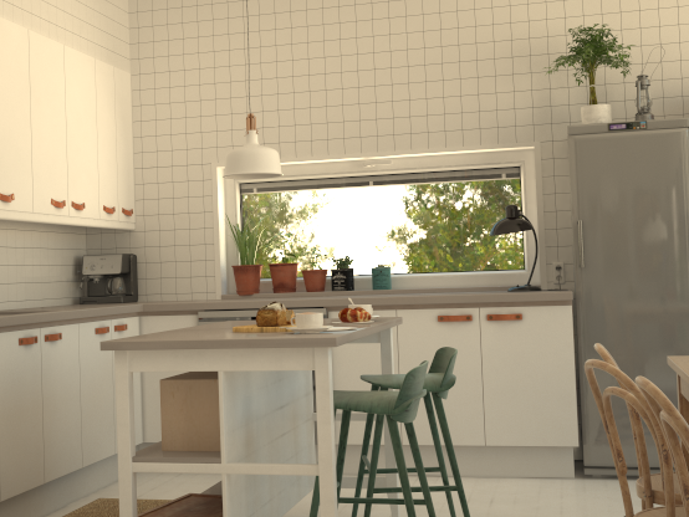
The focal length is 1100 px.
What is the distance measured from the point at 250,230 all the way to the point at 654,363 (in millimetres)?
2448

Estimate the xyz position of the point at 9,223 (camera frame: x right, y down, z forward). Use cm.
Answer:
(-178, -19, 573)

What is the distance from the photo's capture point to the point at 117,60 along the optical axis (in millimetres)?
6446

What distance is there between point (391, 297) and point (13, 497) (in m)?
2.14

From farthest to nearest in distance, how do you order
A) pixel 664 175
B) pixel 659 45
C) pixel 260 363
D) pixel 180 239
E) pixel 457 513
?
pixel 180 239
pixel 659 45
pixel 664 175
pixel 457 513
pixel 260 363

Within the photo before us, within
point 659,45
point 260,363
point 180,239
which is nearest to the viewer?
point 260,363

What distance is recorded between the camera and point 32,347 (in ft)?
15.7

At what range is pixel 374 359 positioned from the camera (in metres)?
5.78

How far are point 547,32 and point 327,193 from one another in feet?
5.05

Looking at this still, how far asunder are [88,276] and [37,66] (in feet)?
4.92

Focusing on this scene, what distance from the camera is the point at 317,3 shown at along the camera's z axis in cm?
642

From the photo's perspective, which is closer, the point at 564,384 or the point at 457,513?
the point at 457,513

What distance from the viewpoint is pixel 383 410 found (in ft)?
11.7

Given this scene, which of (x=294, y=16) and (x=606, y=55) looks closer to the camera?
(x=606, y=55)

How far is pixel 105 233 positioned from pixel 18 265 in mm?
921

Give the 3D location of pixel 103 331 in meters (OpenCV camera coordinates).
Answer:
(-1.22, 0.37, 5.50)

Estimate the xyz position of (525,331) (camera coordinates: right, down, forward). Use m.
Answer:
(0.90, 0.36, 5.63)

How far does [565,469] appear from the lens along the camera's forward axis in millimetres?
5646

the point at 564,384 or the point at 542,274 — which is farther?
the point at 542,274

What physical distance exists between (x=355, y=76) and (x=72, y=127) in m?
1.66

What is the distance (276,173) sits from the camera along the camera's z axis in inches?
162

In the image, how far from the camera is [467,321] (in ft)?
18.7

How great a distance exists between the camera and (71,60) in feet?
19.0
